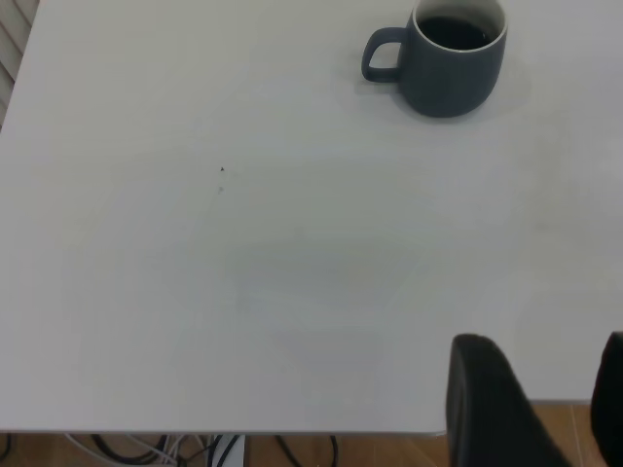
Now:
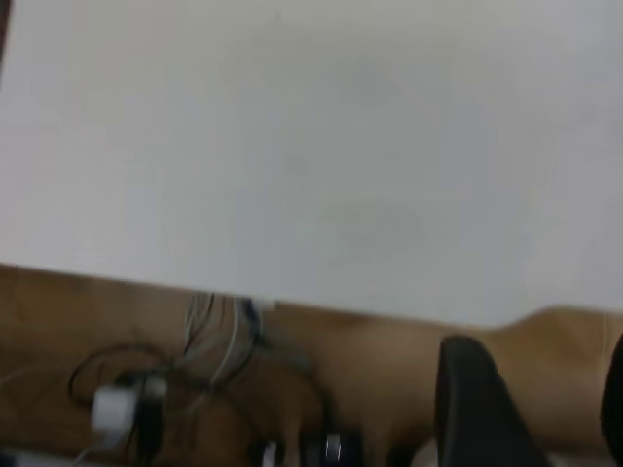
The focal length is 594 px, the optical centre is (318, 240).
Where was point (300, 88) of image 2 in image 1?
[242, 233]
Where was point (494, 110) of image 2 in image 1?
[414, 235]
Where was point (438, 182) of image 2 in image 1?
[375, 301]
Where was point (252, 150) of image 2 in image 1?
[201, 291]
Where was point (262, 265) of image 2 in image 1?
[216, 399]
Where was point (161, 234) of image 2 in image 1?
[114, 381]
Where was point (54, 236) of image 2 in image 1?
[5, 396]
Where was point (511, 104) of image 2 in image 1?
[428, 229]
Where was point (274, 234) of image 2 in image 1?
[226, 367]
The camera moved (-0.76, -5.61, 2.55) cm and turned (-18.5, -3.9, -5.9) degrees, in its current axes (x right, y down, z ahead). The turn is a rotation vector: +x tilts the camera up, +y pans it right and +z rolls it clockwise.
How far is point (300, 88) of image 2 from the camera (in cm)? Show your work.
Match in image 1: (242, 233)
Lens distortion: small
Corrected for the turn = (242, 233) rotated by (18.5, 3.9, 5.9) degrees = (291, 28)
Disparity in y = 28 − 88 = -60 px
Pixels from centre = 28 − 240 = -212 px
Depth = (focal length × move down − pixels from centre × move ahead) / disparity = (594 × (-5.61) − (-212) × 2.55) / (-60) = (-3332.34 − (-540.6)) / (-60) = -2791.74 / (-60) = 46.5 cm
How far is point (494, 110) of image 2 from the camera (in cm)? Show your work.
Match in image 1: (414, 235)
Lens distortion: small
Corrected for the turn = (414, 235) rotated by (18.5, 3.9, 5.9) degrees = (473, 48)
Disparity in y = 48 − 110 = -62 px
Pixels from centre = 48 − 240 = -192 px
Depth = (focal length × move down − pixels from centre × move ahead) / disparity = (594 × (-5.61) − (-192) × 2.55) / (-62) = (-3332.34 − (-489.6)) / (-62) = -2842.74 / (-62) = 45.9 cm
